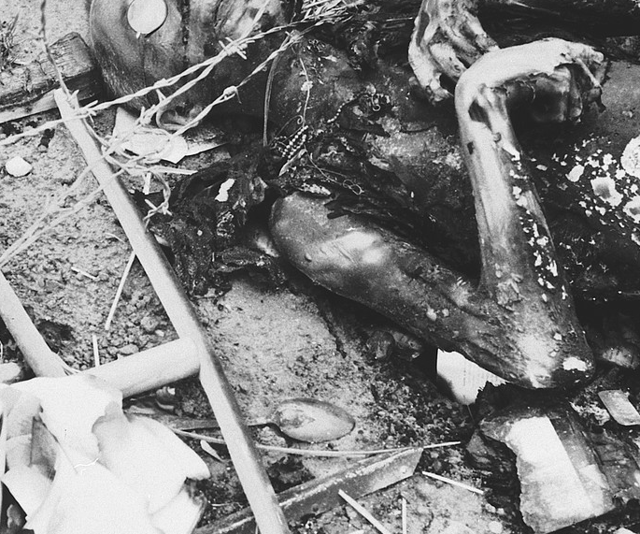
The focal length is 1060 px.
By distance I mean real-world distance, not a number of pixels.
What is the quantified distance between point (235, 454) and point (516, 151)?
95 cm

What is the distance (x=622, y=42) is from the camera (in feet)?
10.9

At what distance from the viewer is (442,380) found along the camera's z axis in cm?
280

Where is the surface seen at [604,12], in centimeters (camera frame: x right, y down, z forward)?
(72, -64, 274)

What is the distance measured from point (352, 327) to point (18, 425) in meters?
0.99

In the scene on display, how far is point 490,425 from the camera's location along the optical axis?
267 centimetres

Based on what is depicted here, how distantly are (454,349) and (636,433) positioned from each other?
532 mm

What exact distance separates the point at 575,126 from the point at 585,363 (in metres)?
0.59

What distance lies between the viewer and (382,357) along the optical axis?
2860 millimetres

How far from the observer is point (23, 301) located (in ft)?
9.31

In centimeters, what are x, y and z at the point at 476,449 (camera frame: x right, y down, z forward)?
(39, 45, 269)

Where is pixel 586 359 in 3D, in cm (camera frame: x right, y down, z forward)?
(60, 21, 245)

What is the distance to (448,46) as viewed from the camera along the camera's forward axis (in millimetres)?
2679

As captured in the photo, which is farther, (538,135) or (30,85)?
(30,85)

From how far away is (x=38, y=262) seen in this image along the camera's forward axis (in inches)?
116

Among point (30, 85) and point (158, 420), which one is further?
point (30, 85)

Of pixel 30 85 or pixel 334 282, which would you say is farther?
pixel 30 85

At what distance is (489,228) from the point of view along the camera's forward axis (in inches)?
98.6

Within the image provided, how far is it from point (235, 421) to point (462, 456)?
62 cm

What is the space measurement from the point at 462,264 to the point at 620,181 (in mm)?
446

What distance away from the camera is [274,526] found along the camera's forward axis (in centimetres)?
232
